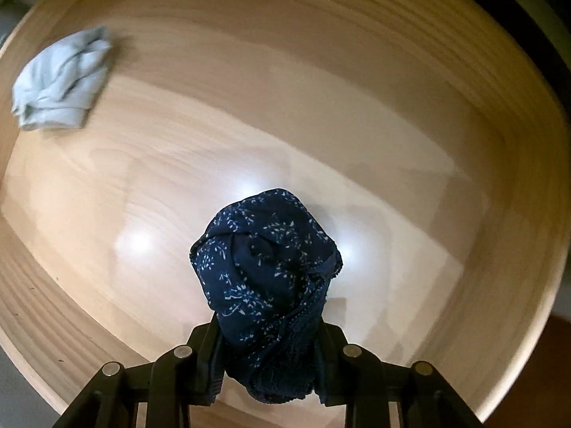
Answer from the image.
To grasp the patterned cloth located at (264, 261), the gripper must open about 0.046 m.
